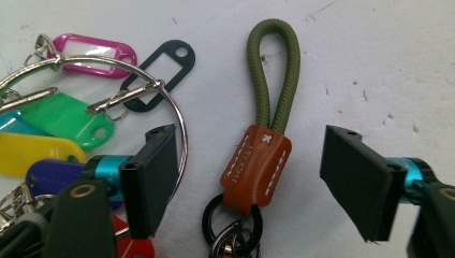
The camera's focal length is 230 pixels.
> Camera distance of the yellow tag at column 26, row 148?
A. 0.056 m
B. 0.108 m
B.
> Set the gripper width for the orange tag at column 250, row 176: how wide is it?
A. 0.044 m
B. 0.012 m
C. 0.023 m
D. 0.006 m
C.
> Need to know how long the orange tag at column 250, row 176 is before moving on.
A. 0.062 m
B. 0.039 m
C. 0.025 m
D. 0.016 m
B.
